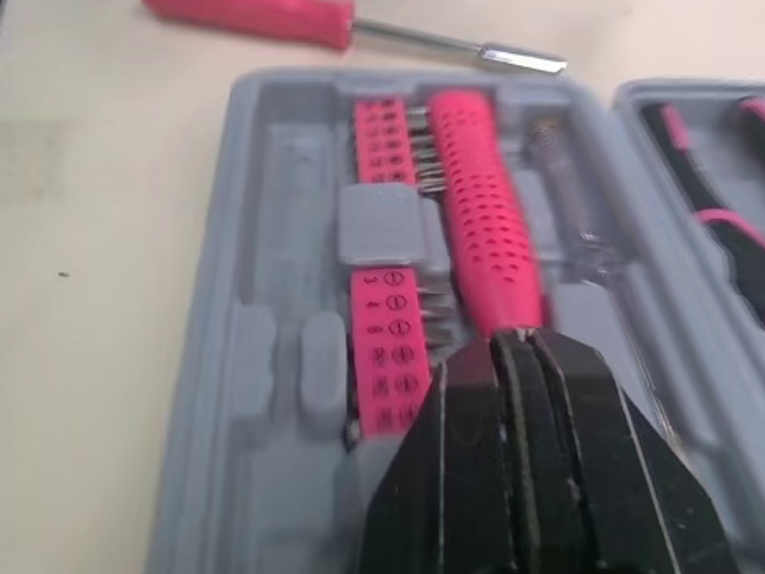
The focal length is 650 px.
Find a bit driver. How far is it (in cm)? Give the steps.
Pixel: (483, 225)
Edge pixels: (445, 219), (518, 203)
Span in pixels = √((518 − 445)² + (219 − 203)²) = 75 px
Actual span ≈ 2.1 cm
Depth = focal length × actual span / span in pixels = 650 × 2.1 / 75 = 18.2 cm
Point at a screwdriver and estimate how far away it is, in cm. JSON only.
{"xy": [247, 7], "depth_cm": 26.2}
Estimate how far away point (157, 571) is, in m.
0.108
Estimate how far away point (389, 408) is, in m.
0.136
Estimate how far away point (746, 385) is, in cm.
14.9
